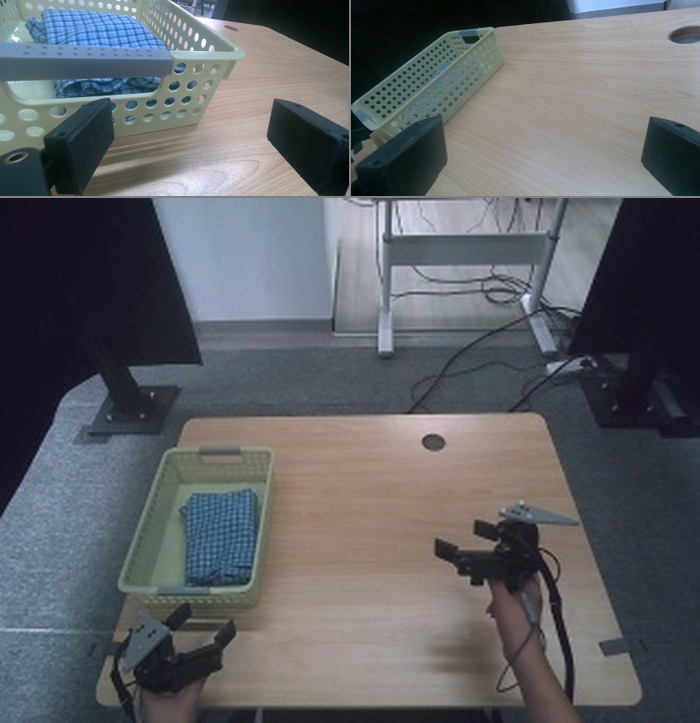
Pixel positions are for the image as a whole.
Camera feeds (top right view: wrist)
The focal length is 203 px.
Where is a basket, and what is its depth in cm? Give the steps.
Pixel: (425, 88)
Edge pixels: (374, 131), (495, 40)
Size in the image = √((495 - 374)² + (131 - 40)²) = 151 px
True size ≈ 27.5 cm
Depth = focal length × true size / size in the image = 203 × 27.5 / 151 = 37.0 cm
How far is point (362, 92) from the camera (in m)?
1.005
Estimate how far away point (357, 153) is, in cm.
43.8
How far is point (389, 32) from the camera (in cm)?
103.9
